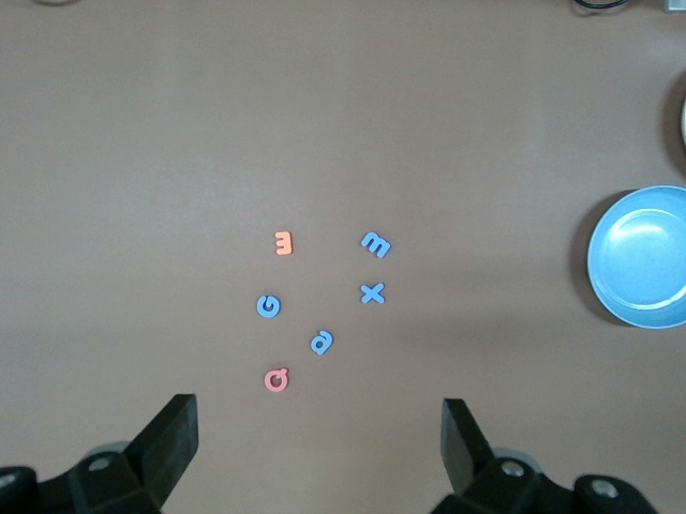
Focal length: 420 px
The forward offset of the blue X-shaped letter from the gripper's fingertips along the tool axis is 43.3 centimeters.
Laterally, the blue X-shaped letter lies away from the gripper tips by 4.7 centimeters to the right.
